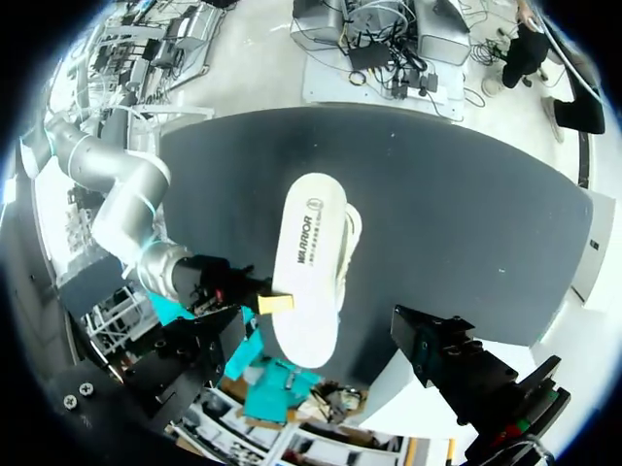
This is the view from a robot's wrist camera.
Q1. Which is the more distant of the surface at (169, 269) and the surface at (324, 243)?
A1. the surface at (169, 269)

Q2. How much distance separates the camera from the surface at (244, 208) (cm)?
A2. 41.4 cm

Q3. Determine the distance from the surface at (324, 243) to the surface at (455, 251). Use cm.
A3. 23.3 cm

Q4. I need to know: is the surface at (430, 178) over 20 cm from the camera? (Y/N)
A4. Y

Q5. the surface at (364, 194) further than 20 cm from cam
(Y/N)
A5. Y

